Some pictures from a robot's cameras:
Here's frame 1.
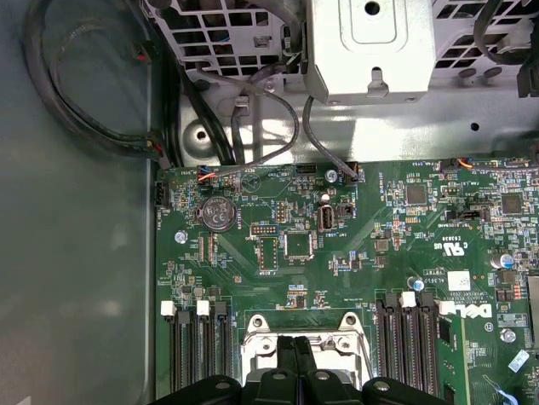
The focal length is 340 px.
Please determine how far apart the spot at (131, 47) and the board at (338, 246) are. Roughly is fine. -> 16 centimeters
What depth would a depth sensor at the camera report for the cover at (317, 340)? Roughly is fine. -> 19 centimeters
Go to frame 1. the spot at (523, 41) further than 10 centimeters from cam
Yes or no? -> yes
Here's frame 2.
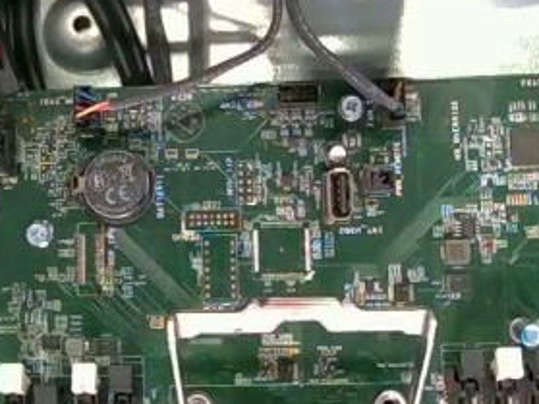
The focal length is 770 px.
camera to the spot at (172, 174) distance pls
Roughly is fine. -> 23 centimeters
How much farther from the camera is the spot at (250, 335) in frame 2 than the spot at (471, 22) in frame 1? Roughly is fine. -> 5 centimeters
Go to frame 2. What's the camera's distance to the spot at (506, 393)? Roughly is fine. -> 22 centimeters
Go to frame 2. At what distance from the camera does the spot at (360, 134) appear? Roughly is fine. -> 23 centimeters
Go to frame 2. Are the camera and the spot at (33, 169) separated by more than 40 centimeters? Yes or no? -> no
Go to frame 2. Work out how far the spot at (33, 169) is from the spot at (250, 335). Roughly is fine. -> 8 centimeters
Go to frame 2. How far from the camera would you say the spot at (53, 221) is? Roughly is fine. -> 23 centimeters
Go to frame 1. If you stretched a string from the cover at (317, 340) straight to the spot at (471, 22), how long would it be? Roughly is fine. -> 19 centimeters
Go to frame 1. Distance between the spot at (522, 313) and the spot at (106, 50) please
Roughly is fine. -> 27 centimeters
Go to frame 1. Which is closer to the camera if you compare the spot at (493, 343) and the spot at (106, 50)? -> the spot at (106, 50)
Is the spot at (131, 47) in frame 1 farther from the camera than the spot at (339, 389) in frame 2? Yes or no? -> no
